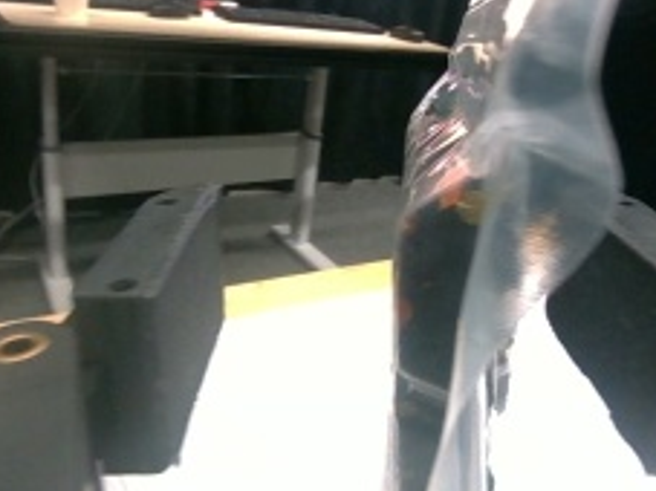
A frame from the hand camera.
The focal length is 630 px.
Point column 264, row 131 is at a depth of 2.40 m.
Of point column 30, row 15 and point column 99, row 134, the one sitting further away is point column 99, row 134.
From the lens, point column 145, row 168 is about 1.81 m away.
A straight line from point column 301, row 85 to point column 30, row 15 would be 1.34 m long.
The nearer to the camera, of point column 330, row 30 and point column 249, row 238, is point column 330, row 30.
The z-distance from the camera to point column 301, row 85 is 2.40 m.
Point column 330, row 30 and point column 99, row 134 are 0.88 m apart.
